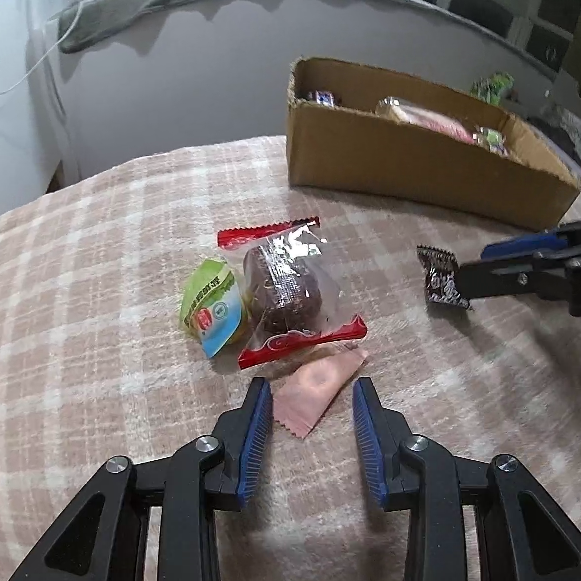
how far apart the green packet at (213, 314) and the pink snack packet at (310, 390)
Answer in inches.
Roughly 2.1 inches.
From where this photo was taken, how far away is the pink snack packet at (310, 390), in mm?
Roughly 128 millimetres.
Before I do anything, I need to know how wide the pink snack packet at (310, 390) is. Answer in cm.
Roughly 2.0 centimetres.
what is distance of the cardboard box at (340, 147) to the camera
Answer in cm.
Roughly 17.4 centimetres.
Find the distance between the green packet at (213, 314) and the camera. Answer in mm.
Roughly 124 millimetres.
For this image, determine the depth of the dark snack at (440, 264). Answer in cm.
Roughly 17.0 centimetres.
